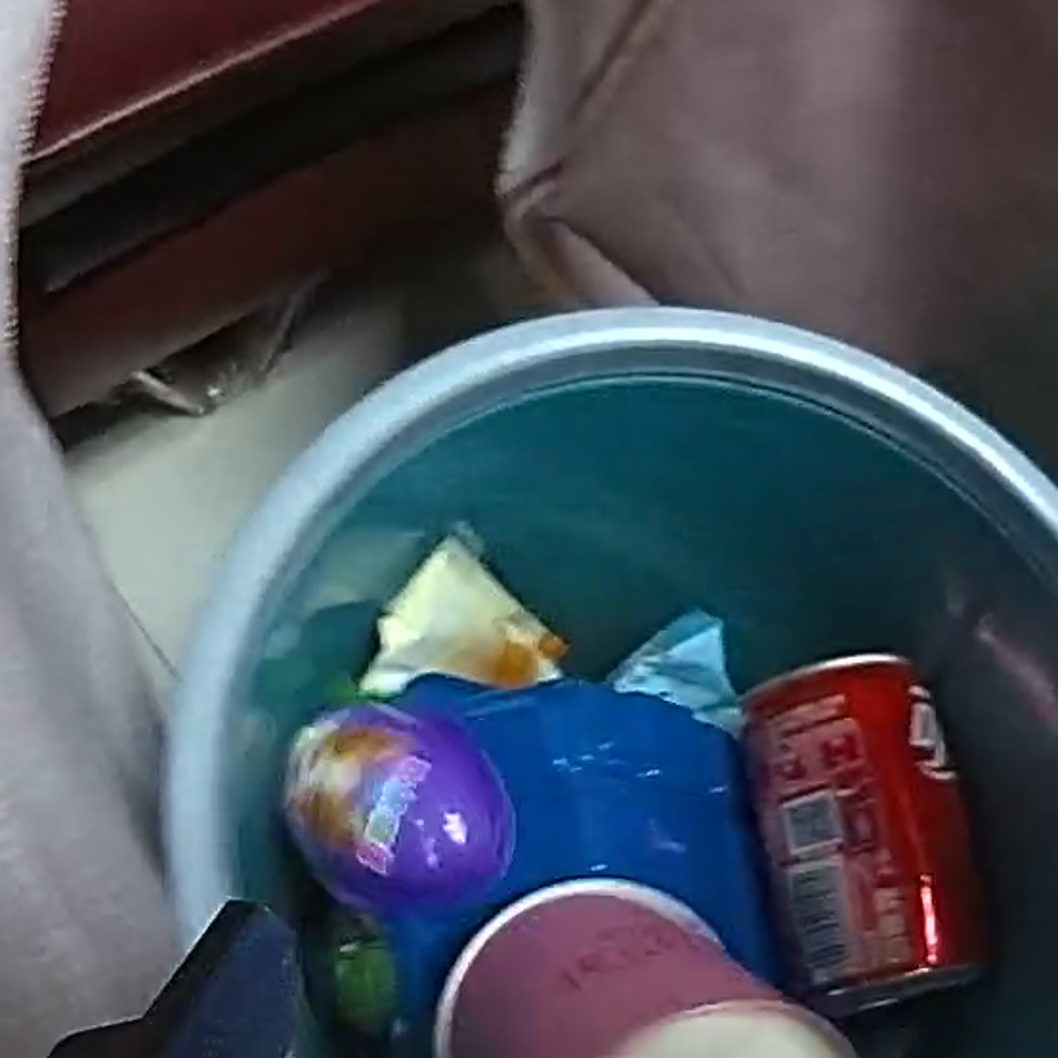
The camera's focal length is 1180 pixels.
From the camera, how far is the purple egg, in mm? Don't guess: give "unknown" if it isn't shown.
243 mm.
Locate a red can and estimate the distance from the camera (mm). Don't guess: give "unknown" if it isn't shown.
867,839, 306 mm
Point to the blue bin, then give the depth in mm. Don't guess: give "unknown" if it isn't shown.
705,352, 276 mm
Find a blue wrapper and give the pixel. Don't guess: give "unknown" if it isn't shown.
619,801
